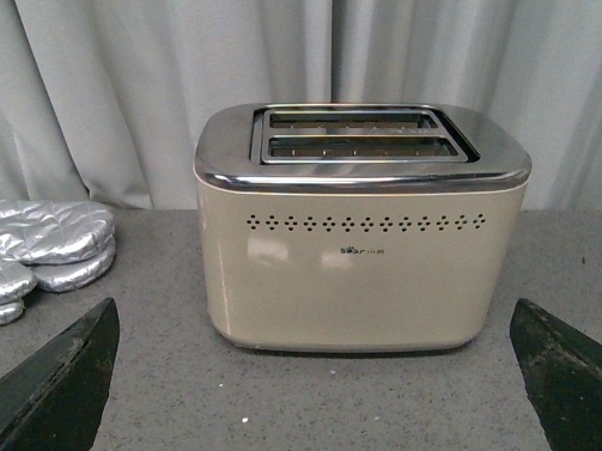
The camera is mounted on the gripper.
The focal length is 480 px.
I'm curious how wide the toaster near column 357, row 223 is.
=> Something like 23.0 cm.
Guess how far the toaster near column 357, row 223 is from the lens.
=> Maybe 33.7 cm.
